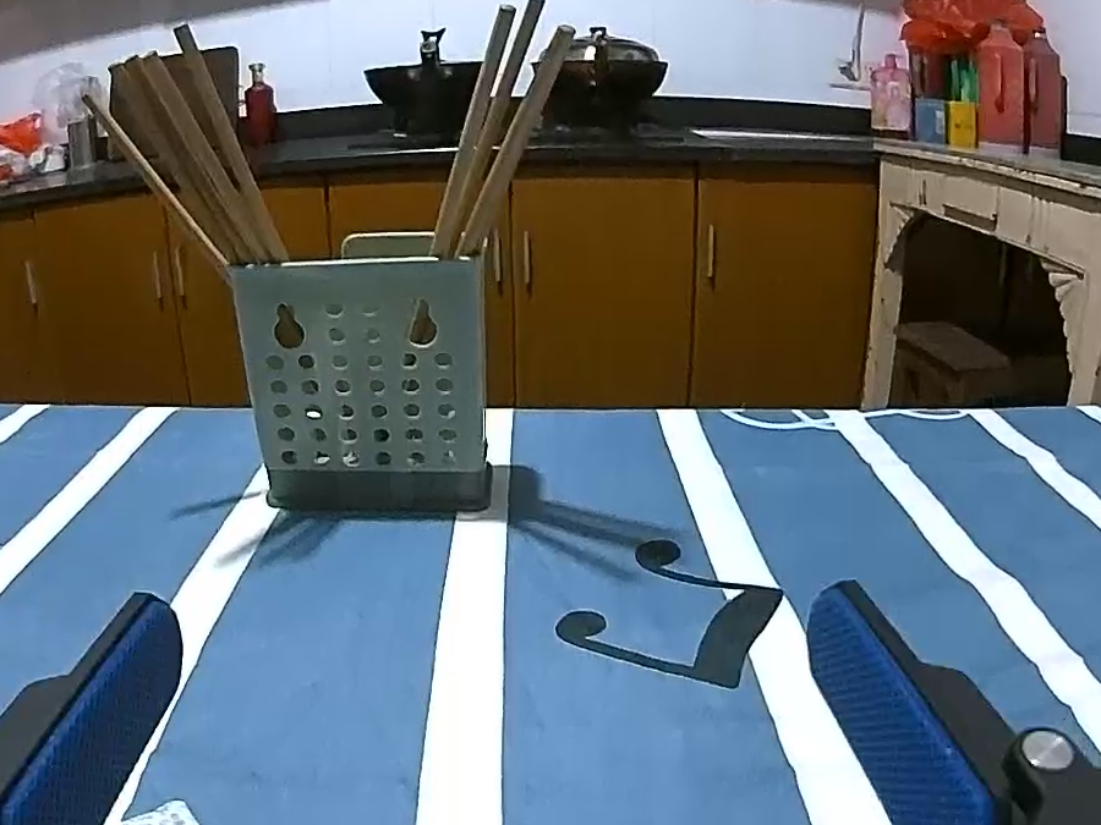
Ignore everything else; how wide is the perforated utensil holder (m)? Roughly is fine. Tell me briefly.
About 0.13 metres, judging by the image.
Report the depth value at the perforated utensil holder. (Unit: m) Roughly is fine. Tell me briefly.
Depth: 0.38 metres.
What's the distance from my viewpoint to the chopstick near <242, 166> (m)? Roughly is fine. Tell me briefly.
Roughly 0.34 metres from the viewpoint.
